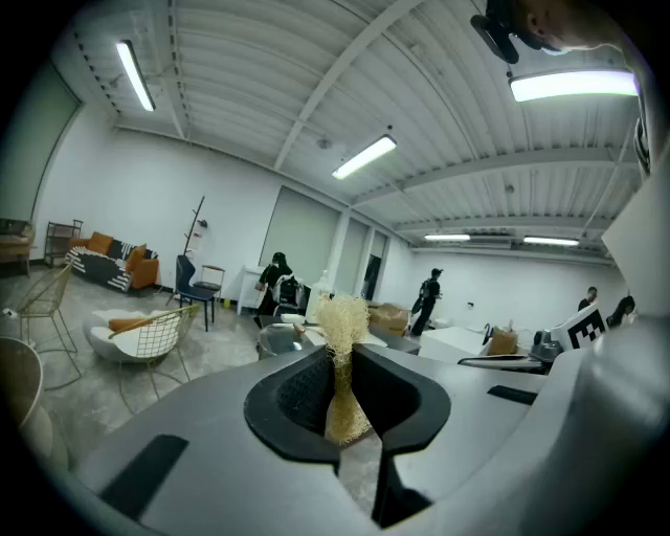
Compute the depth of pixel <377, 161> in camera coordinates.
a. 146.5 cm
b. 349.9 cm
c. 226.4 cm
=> c
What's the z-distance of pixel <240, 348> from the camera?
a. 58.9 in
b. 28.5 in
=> a
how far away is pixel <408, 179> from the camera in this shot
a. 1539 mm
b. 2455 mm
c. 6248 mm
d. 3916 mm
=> b
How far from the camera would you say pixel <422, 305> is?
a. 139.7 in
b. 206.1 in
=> a
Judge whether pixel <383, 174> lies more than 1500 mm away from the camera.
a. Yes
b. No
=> a
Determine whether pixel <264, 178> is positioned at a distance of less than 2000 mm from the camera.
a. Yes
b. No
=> b
